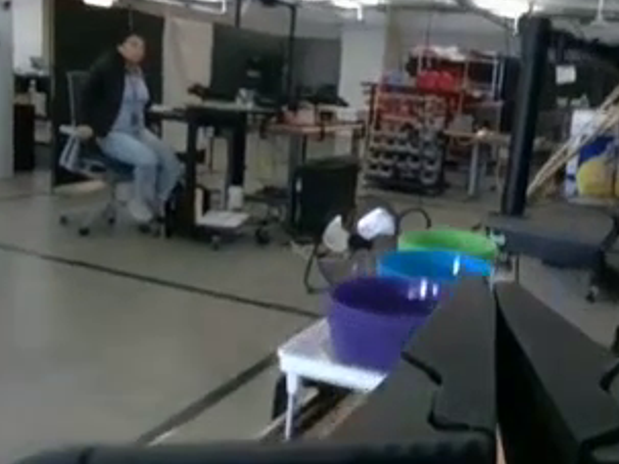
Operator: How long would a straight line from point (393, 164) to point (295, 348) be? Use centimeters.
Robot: 423.6 centimeters.
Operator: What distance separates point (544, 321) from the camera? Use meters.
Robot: 0.085 meters.
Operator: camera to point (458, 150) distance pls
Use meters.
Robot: 4.813 meters.
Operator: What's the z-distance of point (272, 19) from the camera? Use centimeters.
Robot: 519.4 centimeters.
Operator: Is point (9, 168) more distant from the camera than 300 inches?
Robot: No.
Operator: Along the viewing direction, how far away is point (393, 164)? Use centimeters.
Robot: 476.9 centimeters.
